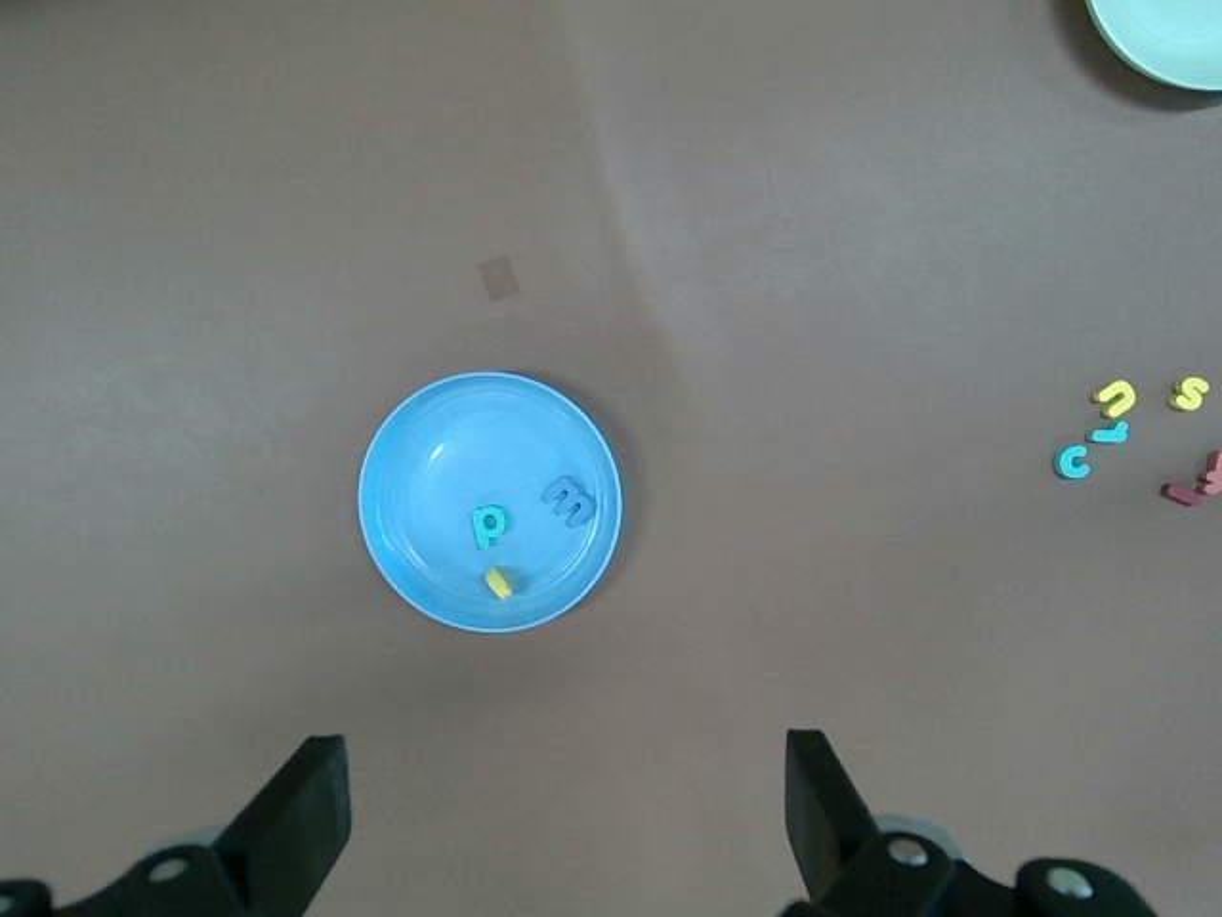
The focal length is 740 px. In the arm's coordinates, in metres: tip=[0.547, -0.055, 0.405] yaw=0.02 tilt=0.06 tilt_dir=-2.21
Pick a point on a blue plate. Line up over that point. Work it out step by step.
Blue plate: pixel (489, 472)
Spot straight below the gripper: (621, 481)
Error right in the image ≈ -0.103 m
Error up in the image ≈ 0.005 m
Image right, in the arm's axes = (cos(yaw), sin(yaw)) = (cos(0.02), sin(0.02)) = (1.000, 0.020)
Image up, in the arm's axes = (-sin(yaw), cos(yaw)) = (-0.020, 1.000)
Move = error right × image right + error up × image up = -0.103 × (1.000, 0.020) + 0.005 × (-0.020, 1.000) = (-0.103, 0.003) m
New position = tip + move = (0.547, -0.055) + (-0.103, 0.003) = (0.444, -0.052) m
Distance to move = √((-0.103)² + 0.003²) = 0.103 m
Already lined up (within 0.02 m)? 0.103 ≥ 0.02, so no
